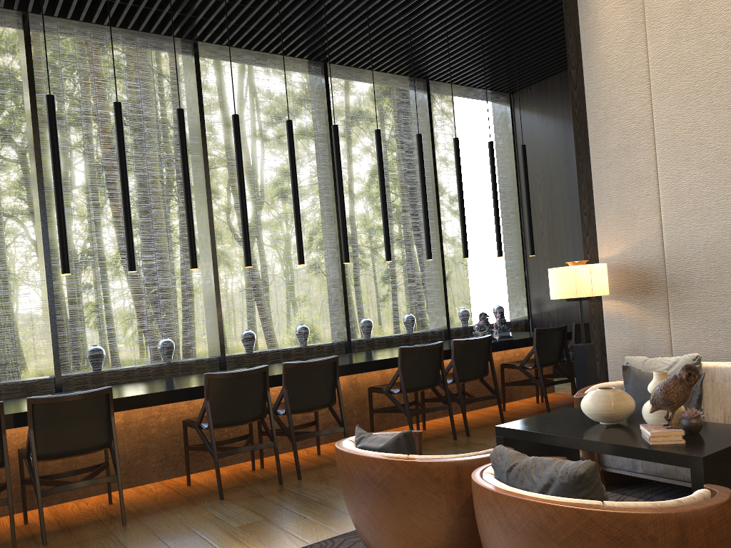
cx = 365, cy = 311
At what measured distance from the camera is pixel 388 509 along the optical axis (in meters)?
2.42

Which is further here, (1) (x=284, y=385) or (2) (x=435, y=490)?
(1) (x=284, y=385)

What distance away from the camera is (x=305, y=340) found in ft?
22.6

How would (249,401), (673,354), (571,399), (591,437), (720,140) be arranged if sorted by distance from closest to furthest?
(591,437) < (720,140) < (673,354) < (249,401) < (571,399)

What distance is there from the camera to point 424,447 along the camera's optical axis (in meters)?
5.10

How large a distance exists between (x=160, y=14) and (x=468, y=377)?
4254 millimetres

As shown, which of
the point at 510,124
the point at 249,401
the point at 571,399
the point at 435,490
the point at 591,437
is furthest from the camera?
the point at 510,124

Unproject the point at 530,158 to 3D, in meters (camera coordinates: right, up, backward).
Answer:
(2.25, 2.08, -8.60)

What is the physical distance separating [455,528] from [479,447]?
2.64 meters

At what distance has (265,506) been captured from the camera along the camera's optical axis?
388cm

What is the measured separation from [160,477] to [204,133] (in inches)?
134

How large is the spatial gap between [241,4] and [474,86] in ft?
12.1

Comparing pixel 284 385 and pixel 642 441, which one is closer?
pixel 642 441

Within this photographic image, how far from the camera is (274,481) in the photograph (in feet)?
14.5

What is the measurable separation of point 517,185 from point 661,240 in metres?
4.95

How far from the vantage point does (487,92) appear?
8.60m

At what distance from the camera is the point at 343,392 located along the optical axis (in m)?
5.65

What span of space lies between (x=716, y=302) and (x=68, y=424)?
3889 mm

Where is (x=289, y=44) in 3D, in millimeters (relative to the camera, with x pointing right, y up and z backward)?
(-785, 2756, -6524)

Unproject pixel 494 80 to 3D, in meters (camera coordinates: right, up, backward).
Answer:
(1.67, 3.01, -8.21)

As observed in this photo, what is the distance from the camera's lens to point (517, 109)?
8.72 m

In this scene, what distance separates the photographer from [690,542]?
65.1 inches
